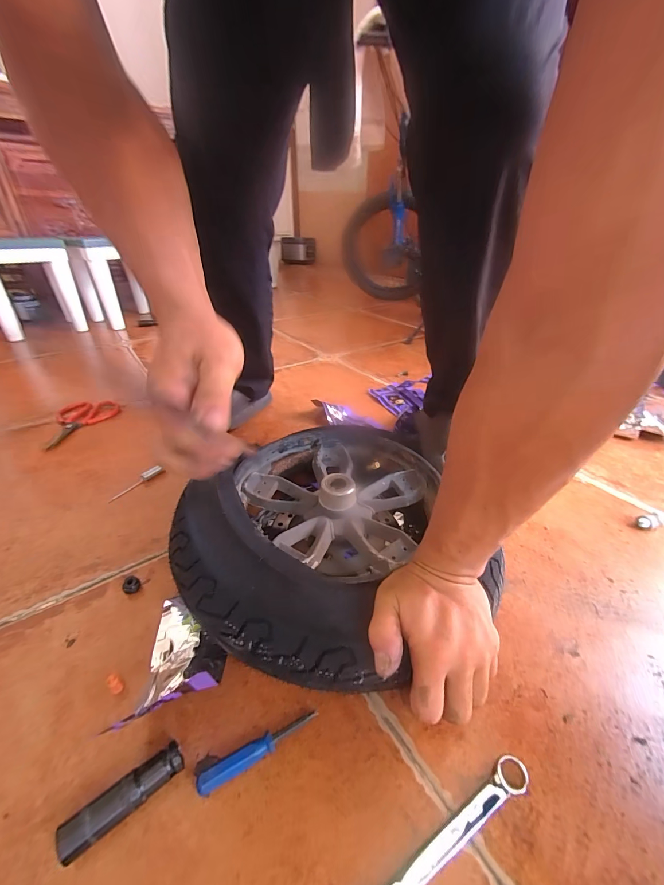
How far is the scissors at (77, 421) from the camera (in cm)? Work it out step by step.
Edge pixels: (44, 447), (121, 408)
Actual span across the line of sight ≈ 18.0 cm
Span in pixels = √((121 − 44)² + (447 − 408)²) = 86 px
Focal length ≈ 340 px
Distance = focal length × actual span ÷ span in pixels = 340 × 18.0 ÷ 86 = 71.2 cm
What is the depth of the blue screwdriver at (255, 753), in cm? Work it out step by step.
Edge pixels: (196, 789), (315, 712)
Actual span across the line of sight ≈ 11.1 cm
Span in pixels = √((315 − 196)² + (789 − 712)²) = 142 px
Distance = focal length × actual span ÷ span in pixels = 340 × 11.1 ÷ 142 = 26.6 cm
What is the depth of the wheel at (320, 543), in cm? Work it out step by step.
Edge pixels: (168, 537), (423, 537)
Actual span across the line of sight ≈ 30.3 cm
Span in pixels = 423 − 168 = 255 px
Distance = focal length × actual span ÷ span in pixels = 340 × 30.3 ÷ 255 = 40.4 cm
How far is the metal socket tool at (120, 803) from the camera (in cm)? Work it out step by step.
Edge pixels: (56, 852), (181, 750)
Actual span across the line of sight ≈ 11.3 cm
Span in pixels = √((181 − 56)² + (852 − 750)²) = 161 px
Distance = focal length × actual span ÷ span in pixels = 340 × 11.3 ÷ 161 = 23.9 cm
